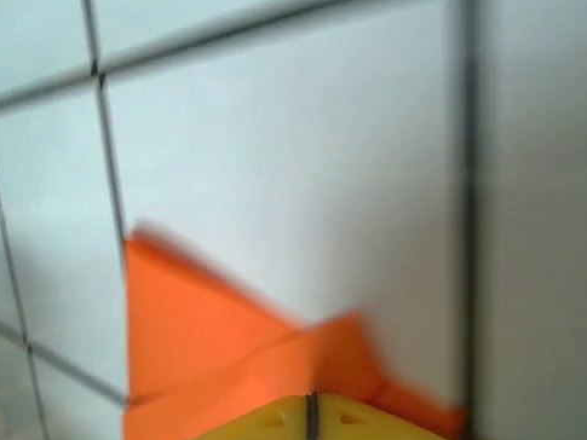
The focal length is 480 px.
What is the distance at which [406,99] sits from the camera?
0.072m

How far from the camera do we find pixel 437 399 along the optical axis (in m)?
0.076

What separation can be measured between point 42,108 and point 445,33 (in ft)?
0.443

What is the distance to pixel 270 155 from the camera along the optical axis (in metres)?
0.092

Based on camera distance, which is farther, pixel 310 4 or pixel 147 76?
pixel 147 76

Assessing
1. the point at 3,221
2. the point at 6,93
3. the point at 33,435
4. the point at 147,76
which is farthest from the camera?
the point at 33,435

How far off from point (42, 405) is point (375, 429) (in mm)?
196

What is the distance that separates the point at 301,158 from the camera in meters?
0.087

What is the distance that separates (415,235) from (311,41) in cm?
3.7

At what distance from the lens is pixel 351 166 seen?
8.0cm

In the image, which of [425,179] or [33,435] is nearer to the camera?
[425,179]

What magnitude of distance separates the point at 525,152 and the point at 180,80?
2.90 inches

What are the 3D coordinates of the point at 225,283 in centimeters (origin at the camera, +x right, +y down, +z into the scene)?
(-1.5, 1.4, 10.8)

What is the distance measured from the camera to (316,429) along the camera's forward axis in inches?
2.88

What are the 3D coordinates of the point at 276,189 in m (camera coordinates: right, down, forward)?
(-0.003, -0.006, 0.092)

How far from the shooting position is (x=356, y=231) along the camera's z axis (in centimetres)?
8.1

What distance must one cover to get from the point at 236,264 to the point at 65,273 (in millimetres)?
92

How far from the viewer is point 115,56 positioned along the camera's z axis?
122 millimetres

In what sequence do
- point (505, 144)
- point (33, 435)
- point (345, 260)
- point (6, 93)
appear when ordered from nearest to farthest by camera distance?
point (505, 144), point (345, 260), point (6, 93), point (33, 435)

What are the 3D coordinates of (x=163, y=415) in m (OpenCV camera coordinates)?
(-0.037, 0.055, 0.133)

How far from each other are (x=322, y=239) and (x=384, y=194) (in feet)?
0.052

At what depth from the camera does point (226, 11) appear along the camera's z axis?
94 mm
